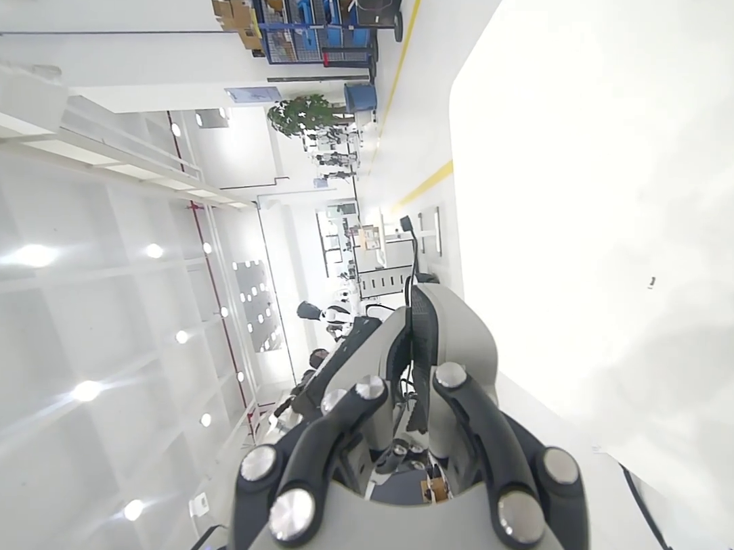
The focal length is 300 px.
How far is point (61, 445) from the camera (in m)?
3.64
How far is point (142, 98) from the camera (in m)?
4.07
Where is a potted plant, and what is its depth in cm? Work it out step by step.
Pixel: (311, 112)
Endpoints: (270, 122), (337, 106)
Size in pixels = sqrt((337 - 270)**2 + (122 - 106)**2) = 69 px
True size ~ 108.4 cm
Depth = focal length * true size / size in pixels = 300 * 108.4 / 69 = 471.3 cm
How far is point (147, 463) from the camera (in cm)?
452.0
